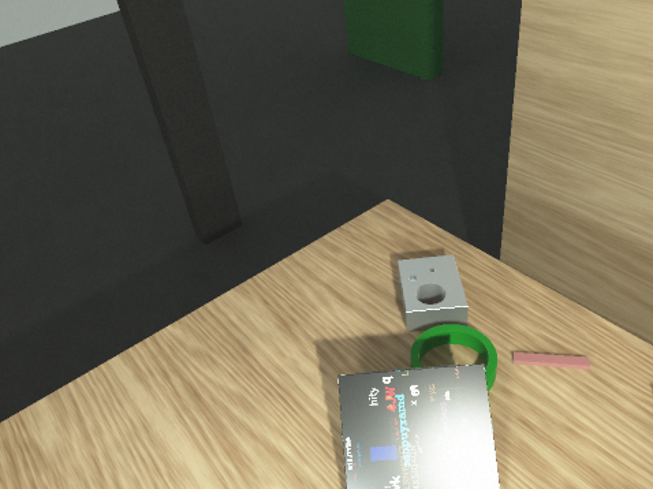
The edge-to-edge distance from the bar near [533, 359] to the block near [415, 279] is 6.6cm.
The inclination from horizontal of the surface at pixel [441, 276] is 1 deg.
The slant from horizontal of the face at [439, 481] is 40 deg.
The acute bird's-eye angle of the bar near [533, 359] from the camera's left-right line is 12 deg.
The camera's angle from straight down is 52 deg.
